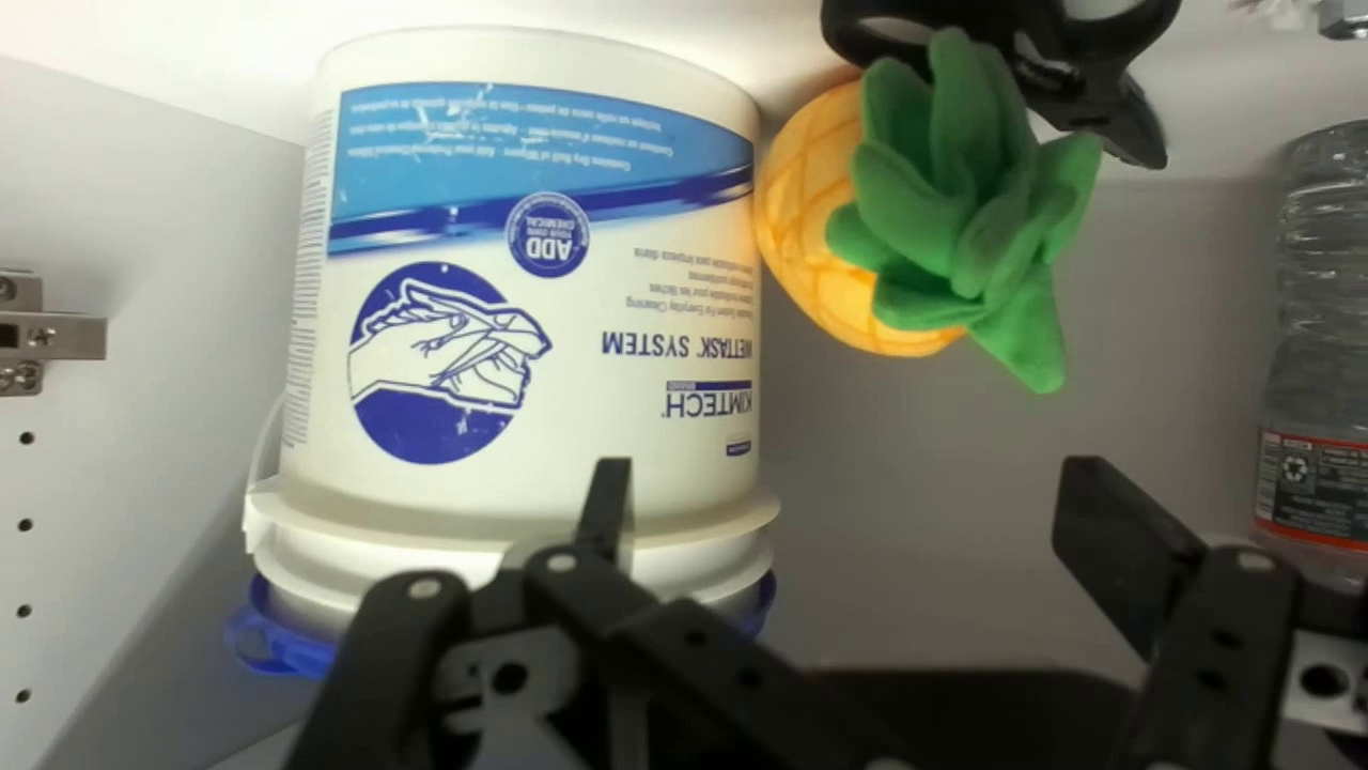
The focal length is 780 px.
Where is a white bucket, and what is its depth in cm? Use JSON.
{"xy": [556, 309], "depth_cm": 21.7}
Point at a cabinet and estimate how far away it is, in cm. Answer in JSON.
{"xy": [138, 214], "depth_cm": 30.6}
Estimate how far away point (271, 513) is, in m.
0.24
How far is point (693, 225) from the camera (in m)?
0.23
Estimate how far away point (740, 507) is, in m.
0.26
